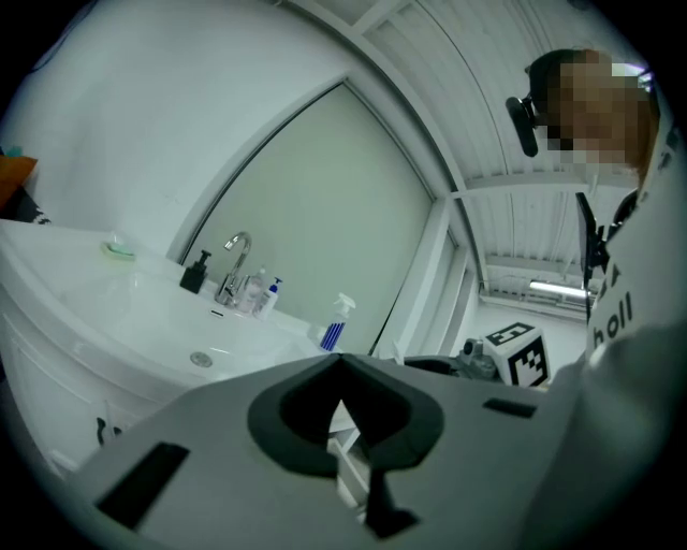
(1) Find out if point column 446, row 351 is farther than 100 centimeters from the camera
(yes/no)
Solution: Yes.
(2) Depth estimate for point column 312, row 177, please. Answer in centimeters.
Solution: 87.9 centimeters.
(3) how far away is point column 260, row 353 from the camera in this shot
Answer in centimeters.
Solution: 51.6 centimeters.
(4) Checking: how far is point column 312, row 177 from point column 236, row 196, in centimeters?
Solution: 44.6 centimeters.
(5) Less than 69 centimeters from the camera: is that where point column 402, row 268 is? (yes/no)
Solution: No.
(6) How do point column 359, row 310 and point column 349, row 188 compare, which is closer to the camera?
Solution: Point column 349, row 188.
